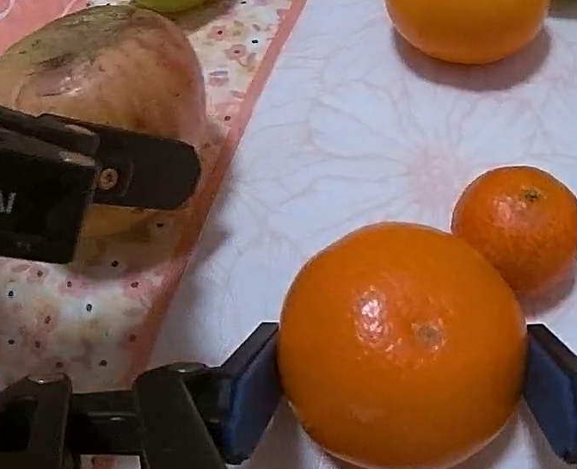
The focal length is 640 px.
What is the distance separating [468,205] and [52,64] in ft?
0.388

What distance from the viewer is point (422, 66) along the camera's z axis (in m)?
0.225

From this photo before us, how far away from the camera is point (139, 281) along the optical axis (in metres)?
0.197

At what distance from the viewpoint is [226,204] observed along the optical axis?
20.7 centimetres

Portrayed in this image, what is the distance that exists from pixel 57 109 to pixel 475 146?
0.424ft

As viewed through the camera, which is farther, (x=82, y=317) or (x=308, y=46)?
(x=308, y=46)

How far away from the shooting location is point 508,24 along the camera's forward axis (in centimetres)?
19.5

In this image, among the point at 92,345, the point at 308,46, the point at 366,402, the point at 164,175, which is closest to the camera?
the point at 366,402

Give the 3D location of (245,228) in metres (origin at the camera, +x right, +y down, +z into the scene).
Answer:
(-0.013, -0.002, 0.201)

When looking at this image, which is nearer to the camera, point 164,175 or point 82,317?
point 164,175

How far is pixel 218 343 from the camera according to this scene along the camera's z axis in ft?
0.597

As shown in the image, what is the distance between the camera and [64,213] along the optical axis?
0.114 meters

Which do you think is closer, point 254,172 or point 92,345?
point 92,345

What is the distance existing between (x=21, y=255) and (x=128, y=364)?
78 millimetres

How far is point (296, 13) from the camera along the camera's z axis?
25.1 centimetres

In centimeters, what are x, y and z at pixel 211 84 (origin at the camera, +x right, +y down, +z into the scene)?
(-3.0, -5.5, 23.7)

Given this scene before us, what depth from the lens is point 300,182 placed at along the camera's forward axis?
0.207 m

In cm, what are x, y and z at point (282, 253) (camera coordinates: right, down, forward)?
(-0.2, 0.6, 19.4)

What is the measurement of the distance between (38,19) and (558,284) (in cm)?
25.5

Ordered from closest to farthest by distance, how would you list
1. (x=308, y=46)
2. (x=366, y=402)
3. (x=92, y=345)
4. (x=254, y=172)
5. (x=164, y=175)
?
(x=366, y=402) < (x=164, y=175) < (x=92, y=345) < (x=254, y=172) < (x=308, y=46)

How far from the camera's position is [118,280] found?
19.9 cm

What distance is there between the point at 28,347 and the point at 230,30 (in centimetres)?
14.5

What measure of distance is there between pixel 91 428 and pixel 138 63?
0.101 meters
